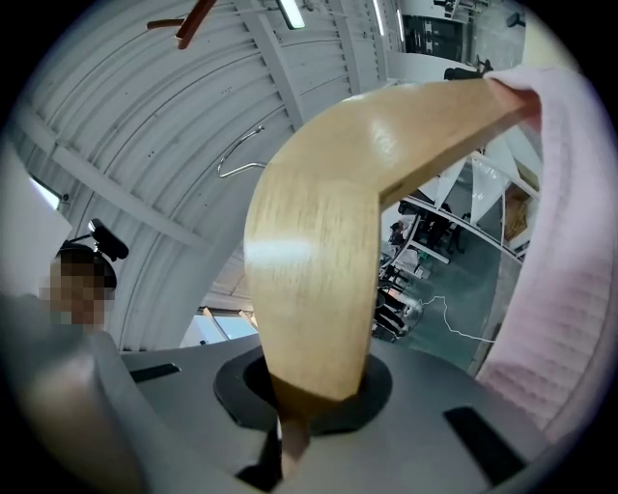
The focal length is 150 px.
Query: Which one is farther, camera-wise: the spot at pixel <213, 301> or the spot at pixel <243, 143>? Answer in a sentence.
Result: As for the spot at pixel <213, 301> and the spot at pixel <243, 143>, the farther away is the spot at pixel <213, 301>.
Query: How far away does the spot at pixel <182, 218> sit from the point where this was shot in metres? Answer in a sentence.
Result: The camera sees the spot at pixel <182, 218> at a depth of 1.15 m.
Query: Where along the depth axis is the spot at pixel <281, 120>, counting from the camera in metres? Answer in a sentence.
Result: Measured from the camera, the spot at pixel <281, 120> is 1.47 m away.
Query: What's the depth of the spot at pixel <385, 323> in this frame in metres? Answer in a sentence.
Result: By my estimate, the spot at pixel <385, 323> is 2.08 m from the camera.
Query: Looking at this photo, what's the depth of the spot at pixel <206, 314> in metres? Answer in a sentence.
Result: From where the picture was taken, the spot at pixel <206, 314> is about 3.76 m away.
